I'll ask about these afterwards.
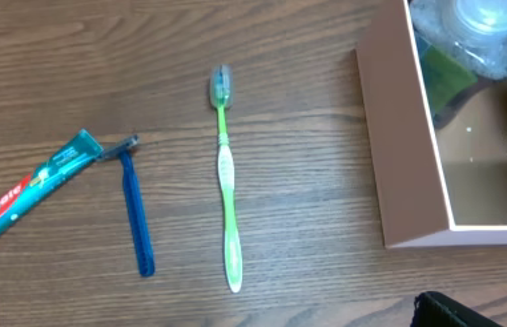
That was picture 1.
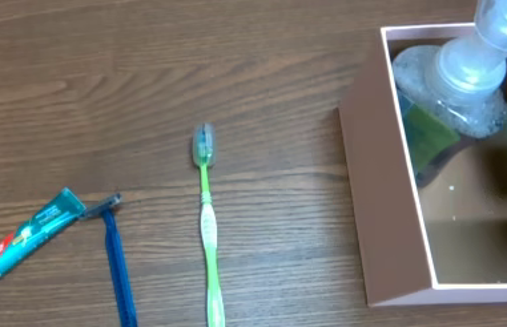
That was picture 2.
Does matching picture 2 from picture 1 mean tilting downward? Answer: no
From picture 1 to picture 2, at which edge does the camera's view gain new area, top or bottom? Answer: top
